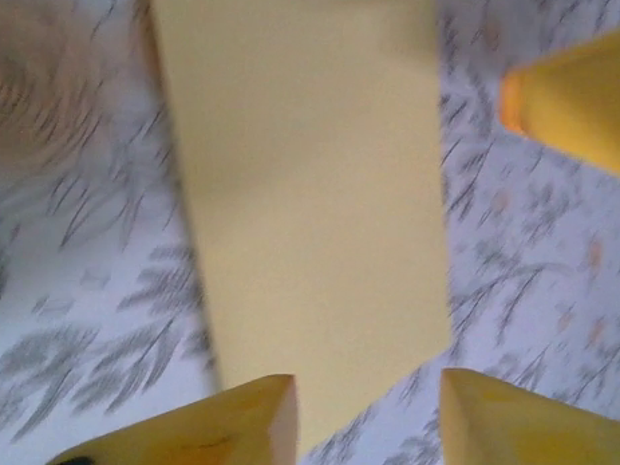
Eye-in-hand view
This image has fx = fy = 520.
Quick one: is the yellow paper near (293,7) leftward of the tool tip? Reply YES or NO. -> YES
With 200 millimetres more along my pointing direction, would I still be short of the yellow paper near (293,7)? Reply YES or NO. -> NO
Along the gripper frame's vertical axis, how far is the yellow paper near (293,7) from where the gripper points? No need to be exact. -> 58 millimetres up
